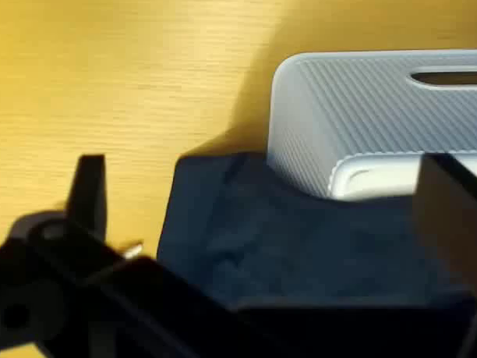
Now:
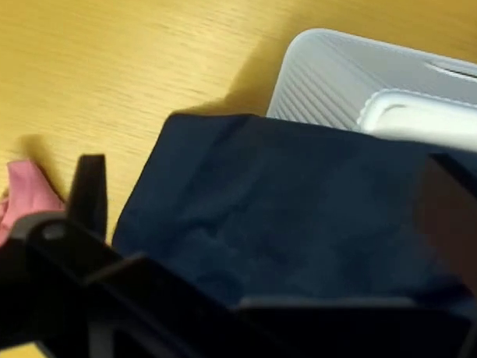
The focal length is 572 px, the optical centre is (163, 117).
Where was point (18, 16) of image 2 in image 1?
[18, 107]
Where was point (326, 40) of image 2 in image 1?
[305, 72]
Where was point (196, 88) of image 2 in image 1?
[196, 131]
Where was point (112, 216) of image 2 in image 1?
[150, 251]
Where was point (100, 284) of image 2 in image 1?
on the gripper
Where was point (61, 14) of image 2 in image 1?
[55, 97]
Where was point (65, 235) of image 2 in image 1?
on the gripper
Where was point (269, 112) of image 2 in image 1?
[269, 139]
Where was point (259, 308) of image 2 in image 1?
on the gripper
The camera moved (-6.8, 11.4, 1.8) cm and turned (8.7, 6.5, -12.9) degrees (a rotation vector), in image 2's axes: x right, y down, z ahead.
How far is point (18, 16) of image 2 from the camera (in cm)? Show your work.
In image 1: (18, 107)
Lens distortion: small
Corrected for the turn = (18, 107) rotated by (-8.7, -6.5, 12.9) degrees = (-58, 154)
Disparity in y = 154 - 16 = 138 px
Pixels from centre = 154 - 117 = 37 px
Depth = (focal length * move down - pixels from centre * move ahead) / disparity = (572 * 11.4 - 37 * 1.8) / 138 = (6520.8 - 66.6) / 138 = 6454.2 / 138 = 46.8 cm
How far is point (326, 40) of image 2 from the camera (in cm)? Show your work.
In image 1: (305, 72)
Lens distortion: small
Corrected for the turn = (305, 72) rotated by (-8.7, -6.5, 12.9) degrees = (235, 183)
Disparity in y = 183 - 40 = 143 px
Pixels from centre = 183 - 117 = 66 px
Depth = (focal length * move down - pixels from centre * move ahead) / disparity = (572 * 11.4 - 66 * 1.8) / 143 = (6520.8 - 118.8) / 143 = 6402 / 143 = 44.8 cm
